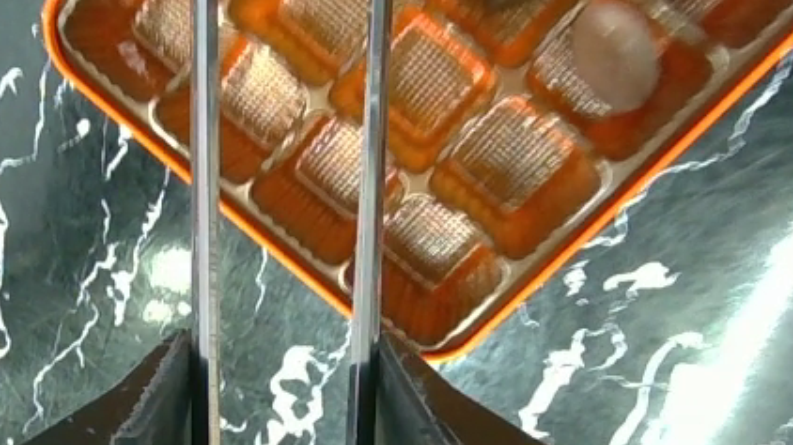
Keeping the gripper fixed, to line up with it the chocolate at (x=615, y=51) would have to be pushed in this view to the left.
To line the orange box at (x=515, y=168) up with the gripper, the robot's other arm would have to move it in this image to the left.
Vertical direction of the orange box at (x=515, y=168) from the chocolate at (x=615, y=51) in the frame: down
